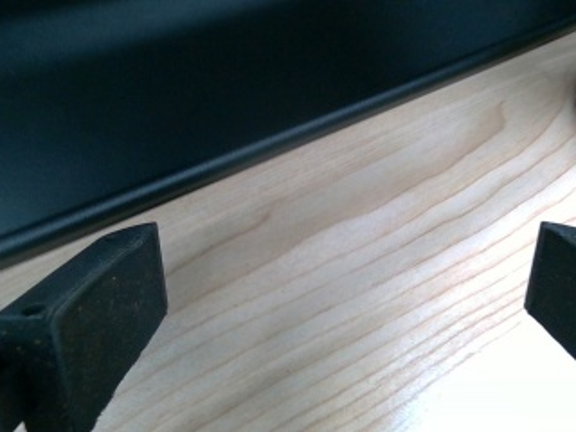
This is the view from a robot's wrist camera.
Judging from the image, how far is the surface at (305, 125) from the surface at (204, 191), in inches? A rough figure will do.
2 inches.
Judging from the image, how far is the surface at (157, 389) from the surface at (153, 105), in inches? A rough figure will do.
5 inches.
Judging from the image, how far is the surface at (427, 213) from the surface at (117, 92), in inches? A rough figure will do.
6 inches.
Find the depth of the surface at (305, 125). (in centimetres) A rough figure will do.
18 centimetres.
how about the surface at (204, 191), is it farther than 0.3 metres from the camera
No.
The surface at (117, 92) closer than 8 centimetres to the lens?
No.
